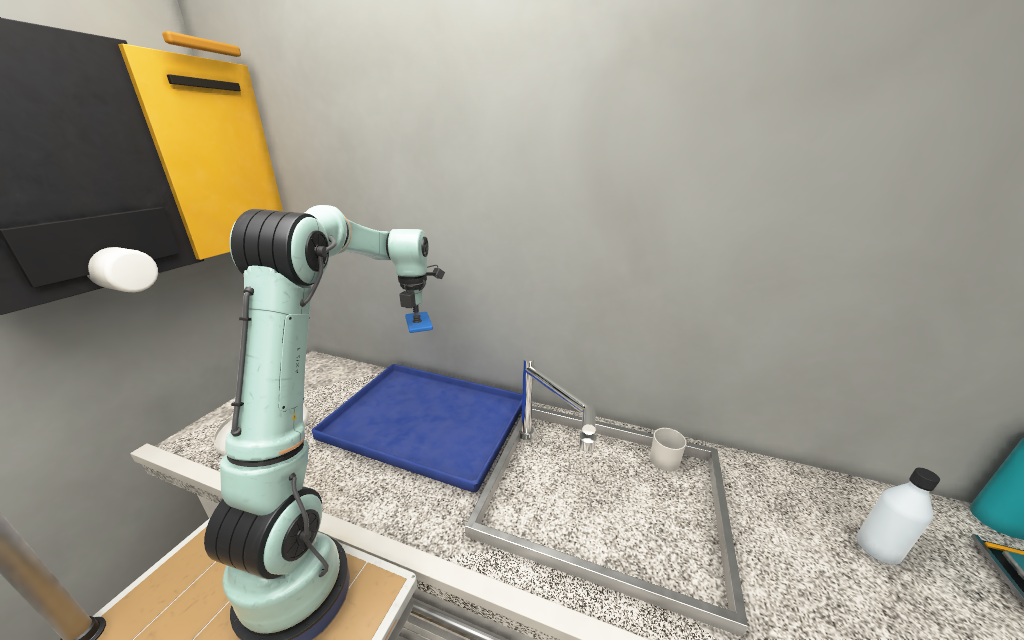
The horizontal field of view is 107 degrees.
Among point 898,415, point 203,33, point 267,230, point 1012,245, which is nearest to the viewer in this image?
point 267,230

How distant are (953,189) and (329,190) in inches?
58.25

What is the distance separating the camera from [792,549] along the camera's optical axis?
31.79 inches

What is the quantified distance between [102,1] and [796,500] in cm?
211.9

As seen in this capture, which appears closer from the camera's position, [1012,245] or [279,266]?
[279,266]

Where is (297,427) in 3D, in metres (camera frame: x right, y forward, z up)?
(-0.317, 0.560, -0.159)

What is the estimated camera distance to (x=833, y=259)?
812mm

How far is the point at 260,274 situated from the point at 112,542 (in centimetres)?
131.6

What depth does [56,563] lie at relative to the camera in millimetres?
1038

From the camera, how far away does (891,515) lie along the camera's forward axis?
748mm

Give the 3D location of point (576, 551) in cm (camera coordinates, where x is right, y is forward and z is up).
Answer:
(13.6, 79.9, -48.8)

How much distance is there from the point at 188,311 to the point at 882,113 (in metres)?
1.863

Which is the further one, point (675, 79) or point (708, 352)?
point (708, 352)

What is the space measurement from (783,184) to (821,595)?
813 millimetres

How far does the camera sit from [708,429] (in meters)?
1.075

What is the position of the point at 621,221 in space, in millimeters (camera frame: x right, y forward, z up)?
(268, 927, 241)

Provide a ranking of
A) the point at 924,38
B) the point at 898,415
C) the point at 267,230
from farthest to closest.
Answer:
1. the point at 898,415
2. the point at 924,38
3. the point at 267,230

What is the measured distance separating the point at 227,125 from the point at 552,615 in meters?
1.450

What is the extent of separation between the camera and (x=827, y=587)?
739mm

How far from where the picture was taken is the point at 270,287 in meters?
0.506

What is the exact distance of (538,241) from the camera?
101.9 centimetres

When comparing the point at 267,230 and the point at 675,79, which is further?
the point at 675,79

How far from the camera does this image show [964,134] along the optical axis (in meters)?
0.671
